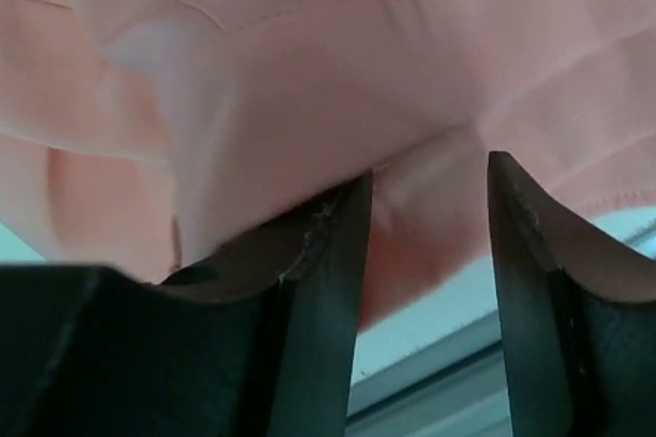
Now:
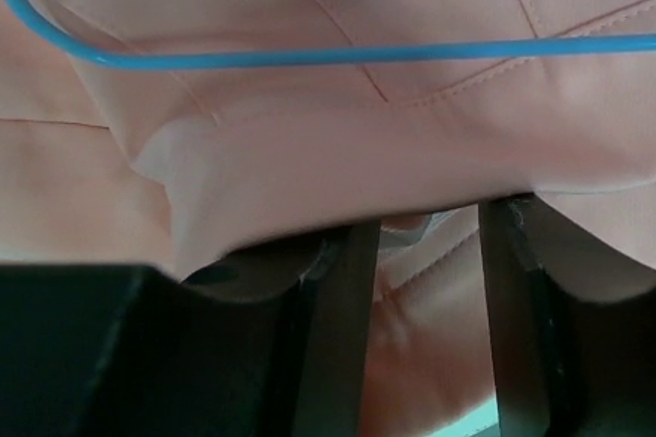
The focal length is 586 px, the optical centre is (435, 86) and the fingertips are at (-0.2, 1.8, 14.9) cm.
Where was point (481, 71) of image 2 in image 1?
out of view
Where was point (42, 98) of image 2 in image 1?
out of view
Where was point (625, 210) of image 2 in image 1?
[592, 84]
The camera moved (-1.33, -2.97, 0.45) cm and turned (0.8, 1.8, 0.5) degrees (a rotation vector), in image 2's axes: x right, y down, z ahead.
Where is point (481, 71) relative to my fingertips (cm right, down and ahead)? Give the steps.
In image 1: out of view, so can't triangulate
Depth ≈ 13.5 cm
Right of the camera = (x − centre x) × depth / focal length = (481 − 435) × 13.5 / 586 = 1.1 cm
Down from the camera = (y − centre y) × depth / focal length = (71 − 86) × 13.5 / 586 = -0.3 cm
From the fingertips = (right, down, depth) − fingertips = (1.1, -0.3, 13.5) − (-0.2, 1.8, 14.9) = (1.3, -2.1, -1.4) cm
Between the fingers? no
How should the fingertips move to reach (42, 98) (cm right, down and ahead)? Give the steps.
In image 1: out of view, so can't triangulate
Depth ≈ 14.1 cm
Right of the camera = (x − centre x) × depth / focal length = (42 − 435) × 14.1 / 586 = -9.5 cm
Down from the camera = (y − centre y) × depth / focal length = (98 − 86) × 14.1 / 586 = 0.3 cm
From the fingertips = (right, down, depth) − fingertips = (-9.5, 0.3, 14.1) − (-0.2, 1.8, 14.9) = (-9.3, -1.5, -0.8) cm
Between the fingers? no
